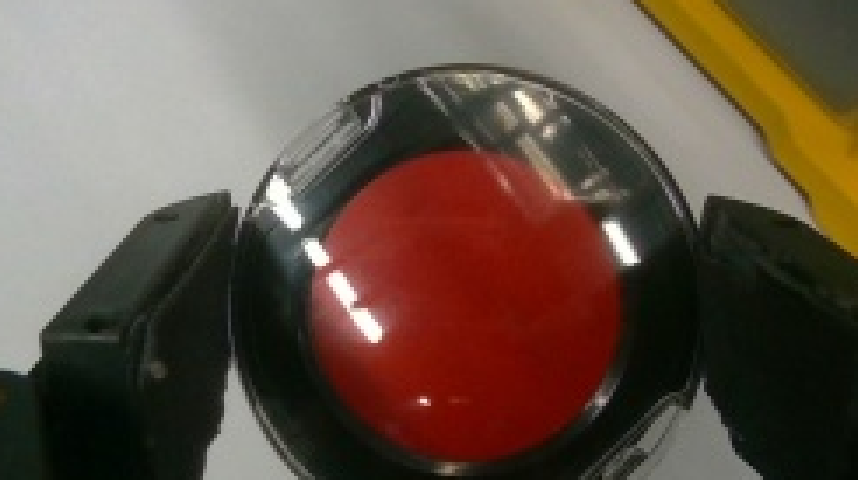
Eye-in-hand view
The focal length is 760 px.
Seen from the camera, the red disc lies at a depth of three inches.
